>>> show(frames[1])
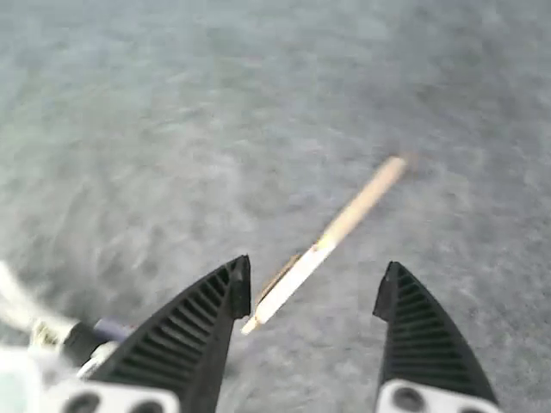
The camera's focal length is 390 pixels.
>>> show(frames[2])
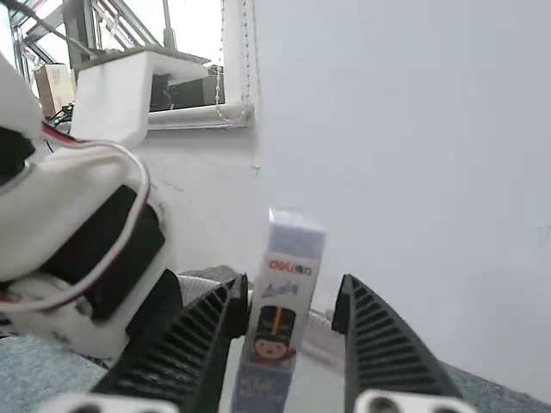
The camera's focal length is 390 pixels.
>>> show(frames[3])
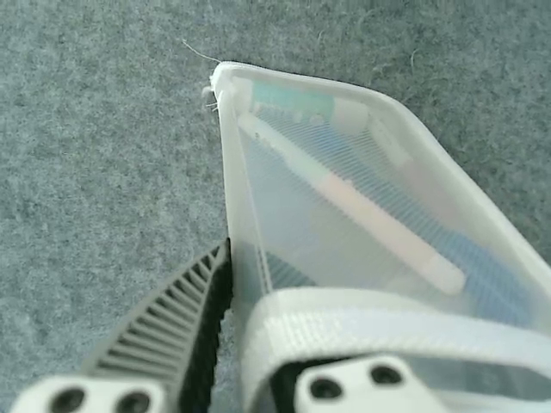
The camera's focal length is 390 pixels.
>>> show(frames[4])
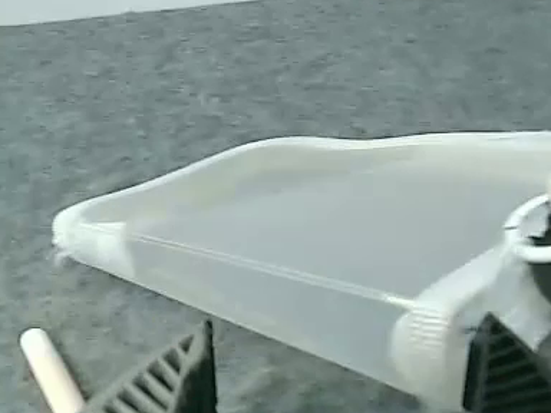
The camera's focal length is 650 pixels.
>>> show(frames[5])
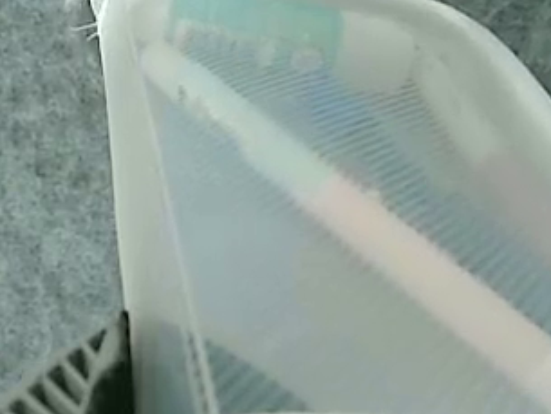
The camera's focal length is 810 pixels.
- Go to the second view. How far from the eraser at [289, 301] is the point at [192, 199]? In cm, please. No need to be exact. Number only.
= 60
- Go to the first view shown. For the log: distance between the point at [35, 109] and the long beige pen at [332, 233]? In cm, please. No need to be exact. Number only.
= 22
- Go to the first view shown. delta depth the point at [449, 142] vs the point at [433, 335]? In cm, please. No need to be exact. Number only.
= 13
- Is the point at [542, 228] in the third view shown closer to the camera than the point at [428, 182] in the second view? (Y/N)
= Y
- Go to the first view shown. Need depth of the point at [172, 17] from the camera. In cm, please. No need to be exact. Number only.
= 25
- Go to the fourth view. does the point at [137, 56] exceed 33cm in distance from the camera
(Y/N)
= Y
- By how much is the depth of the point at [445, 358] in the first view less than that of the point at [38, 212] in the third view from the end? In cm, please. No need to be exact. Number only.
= 17
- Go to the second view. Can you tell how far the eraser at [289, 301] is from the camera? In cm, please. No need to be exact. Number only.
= 12
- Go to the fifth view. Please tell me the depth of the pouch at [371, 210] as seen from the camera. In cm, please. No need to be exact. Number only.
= 23
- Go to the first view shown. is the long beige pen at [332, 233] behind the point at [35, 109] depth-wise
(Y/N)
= N
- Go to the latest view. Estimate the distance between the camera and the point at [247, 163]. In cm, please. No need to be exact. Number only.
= 23
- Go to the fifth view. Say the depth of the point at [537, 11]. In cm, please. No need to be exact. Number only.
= 29
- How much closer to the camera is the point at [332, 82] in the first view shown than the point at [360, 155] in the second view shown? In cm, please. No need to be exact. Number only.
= 19
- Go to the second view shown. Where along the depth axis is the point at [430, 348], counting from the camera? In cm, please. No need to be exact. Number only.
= 42
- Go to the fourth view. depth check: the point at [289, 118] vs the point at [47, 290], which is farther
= point at [289, 118]
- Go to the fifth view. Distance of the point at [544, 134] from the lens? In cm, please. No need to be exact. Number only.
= 27
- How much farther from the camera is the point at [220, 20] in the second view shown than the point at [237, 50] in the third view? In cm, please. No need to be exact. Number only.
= 30
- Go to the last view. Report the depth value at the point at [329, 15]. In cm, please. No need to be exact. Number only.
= 26
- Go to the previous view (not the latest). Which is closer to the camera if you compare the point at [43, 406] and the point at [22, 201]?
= point at [43, 406]
